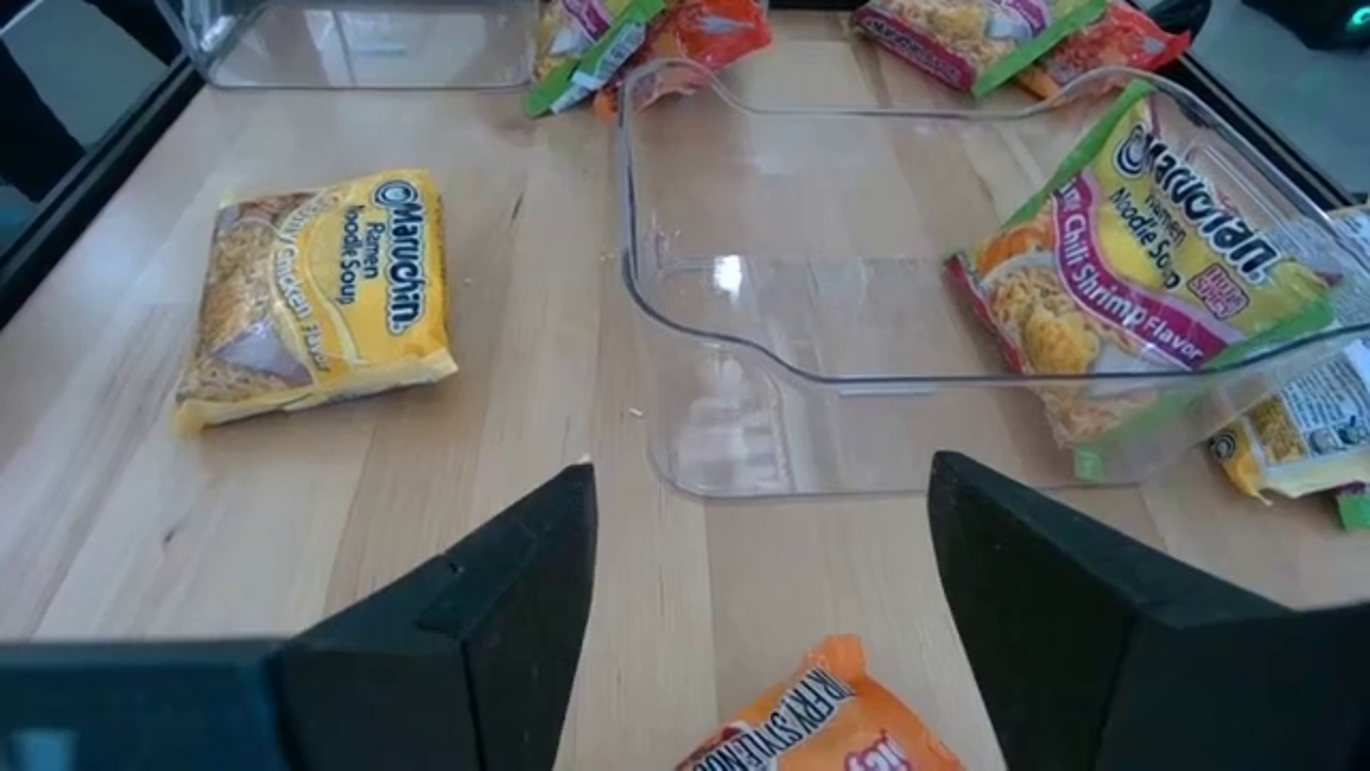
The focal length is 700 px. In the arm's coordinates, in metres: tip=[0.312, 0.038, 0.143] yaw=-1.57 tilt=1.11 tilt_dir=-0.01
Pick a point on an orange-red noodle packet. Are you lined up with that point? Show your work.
Orange-red noodle packet: at (825, 724)
Going straight down, the gripper lands at: (707, 744)
Error right in the image ≈ 0.032 m
Error up in the image ≈ 0.003 m
Image right, in the arm's axes = (cos(yaw), sin(yaw)) = (cos(-1.57), sin(-1.57)) = (0.001, -1.000)
Image up, in the arm's axes = (-sin(yaw), cos(yaw)) = (1.000, 0.001)
Move = error right * image right + error up * image up = 0.032 * (0.001, -1.000) + 0.003 * (1.000, 0.001) = (0.003, -0.032) m
Target = tip + move = (0.312, 0.038) + (0.003, -0.032) = (0.315, 0.006) m
Length of the move = sqrt(0.003^2 + (-0.032)^2) = 0.032 m
Lined up (within 0.02 m)? 0.032 >= 0.02, so no
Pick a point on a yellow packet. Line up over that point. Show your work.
Yellow packet: at (322, 333)
Going straight down, the gripper lands at: (707, 744)
Error right in the image ≈ -0.156 m
Error up in the image ≈ 0.149 m
Image right, in the arm's axes = (cos(yaw), sin(yaw)) = (cos(-1.57), sin(-1.57)) = (0.001, -1.000)
Image up, in the arm's axes = (-sin(yaw), cos(yaw)) = (1.000, 0.001)
Move = error right * image right + error up * image up = -0.156 * (0.001, -1.000) + 0.149 * (1.000, 0.001) = (0.149, 0.156) m
Target = tip + move = (0.312, 0.038) + (0.149, 0.156) = (0.461, 0.194) m
Length of the move = sqrt(0.149^2 + 0.156^2) = 0.216 m
Lined up before moving (within 0.02 m)? 0.216 >= 0.02, so no
